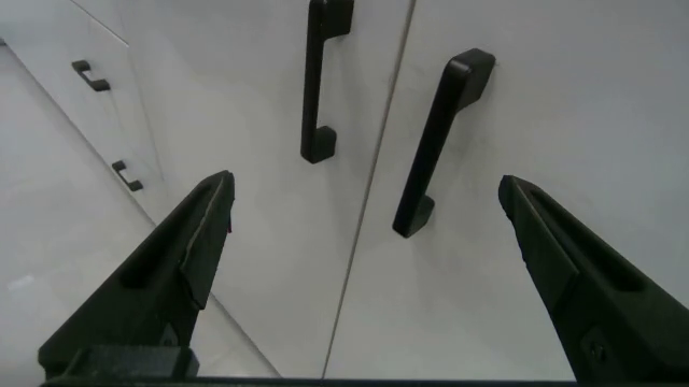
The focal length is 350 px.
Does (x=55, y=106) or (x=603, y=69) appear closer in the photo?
(x=603, y=69)

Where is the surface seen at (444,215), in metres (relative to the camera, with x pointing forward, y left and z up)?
(0.189, -0.055, -0.012)

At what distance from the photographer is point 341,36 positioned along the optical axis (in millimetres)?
188

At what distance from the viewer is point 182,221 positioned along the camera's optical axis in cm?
9.5

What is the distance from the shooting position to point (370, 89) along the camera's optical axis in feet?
0.618

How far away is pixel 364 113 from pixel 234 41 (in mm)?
130

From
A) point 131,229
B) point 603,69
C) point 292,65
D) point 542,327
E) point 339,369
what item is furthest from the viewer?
point 131,229

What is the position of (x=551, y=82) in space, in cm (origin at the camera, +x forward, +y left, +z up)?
(12.8, -7.7, 4.1)

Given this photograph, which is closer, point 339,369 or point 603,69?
point 603,69

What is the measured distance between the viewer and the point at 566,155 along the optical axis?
0.439 feet

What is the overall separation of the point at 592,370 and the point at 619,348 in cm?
1.2

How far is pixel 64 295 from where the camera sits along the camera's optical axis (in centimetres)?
75.1

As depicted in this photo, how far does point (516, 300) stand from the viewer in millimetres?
175

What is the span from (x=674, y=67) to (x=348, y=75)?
0.444 feet

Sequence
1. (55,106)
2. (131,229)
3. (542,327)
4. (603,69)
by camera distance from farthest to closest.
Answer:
(55,106) > (131,229) > (542,327) > (603,69)

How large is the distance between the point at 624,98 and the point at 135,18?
440 mm

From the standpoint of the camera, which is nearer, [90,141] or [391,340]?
[391,340]

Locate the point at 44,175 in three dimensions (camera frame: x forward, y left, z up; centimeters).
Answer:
(99.9, 84.9, 5.0)

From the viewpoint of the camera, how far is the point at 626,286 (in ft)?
0.255

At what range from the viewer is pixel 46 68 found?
924 mm

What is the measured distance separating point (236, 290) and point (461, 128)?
41.5cm

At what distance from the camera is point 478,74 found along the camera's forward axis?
0.446 ft

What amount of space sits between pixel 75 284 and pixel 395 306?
0.822 meters
